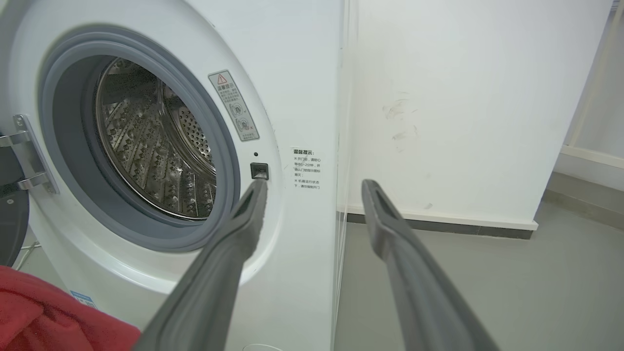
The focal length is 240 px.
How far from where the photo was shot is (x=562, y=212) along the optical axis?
1.019 meters

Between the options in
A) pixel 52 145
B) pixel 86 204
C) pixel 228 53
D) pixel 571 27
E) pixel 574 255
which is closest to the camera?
pixel 228 53

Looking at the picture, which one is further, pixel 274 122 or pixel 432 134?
pixel 432 134

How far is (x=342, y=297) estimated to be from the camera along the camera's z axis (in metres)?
0.693

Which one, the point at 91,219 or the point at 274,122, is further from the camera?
the point at 91,219

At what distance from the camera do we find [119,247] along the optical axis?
0.446 m

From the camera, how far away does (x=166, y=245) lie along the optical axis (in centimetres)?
41.3

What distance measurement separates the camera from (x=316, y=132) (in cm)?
25.5

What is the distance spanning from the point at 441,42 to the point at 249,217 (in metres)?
0.841

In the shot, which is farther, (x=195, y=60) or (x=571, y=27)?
(x=571, y=27)

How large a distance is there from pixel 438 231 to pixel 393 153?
37.1 cm

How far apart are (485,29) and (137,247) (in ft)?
3.308

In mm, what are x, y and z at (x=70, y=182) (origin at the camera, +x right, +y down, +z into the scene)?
(-415, 17, 401)

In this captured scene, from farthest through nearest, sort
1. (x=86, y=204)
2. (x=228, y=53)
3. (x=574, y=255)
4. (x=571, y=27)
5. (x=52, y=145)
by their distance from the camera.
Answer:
(x=574, y=255), (x=571, y=27), (x=86, y=204), (x=52, y=145), (x=228, y=53)

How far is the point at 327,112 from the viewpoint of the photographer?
24.4 cm

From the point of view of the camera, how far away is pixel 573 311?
61.0 cm

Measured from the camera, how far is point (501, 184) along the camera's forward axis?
82.0 centimetres

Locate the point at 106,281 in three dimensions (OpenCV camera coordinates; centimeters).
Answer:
(-41.2, 22.0, 47.1)

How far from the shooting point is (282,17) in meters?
0.217

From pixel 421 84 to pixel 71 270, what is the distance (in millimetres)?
1023

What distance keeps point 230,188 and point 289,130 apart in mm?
131

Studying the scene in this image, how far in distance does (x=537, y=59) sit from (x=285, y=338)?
96.3 centimetres

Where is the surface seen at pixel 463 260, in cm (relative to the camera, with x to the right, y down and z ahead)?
(51.6, 29.7, 80.4)
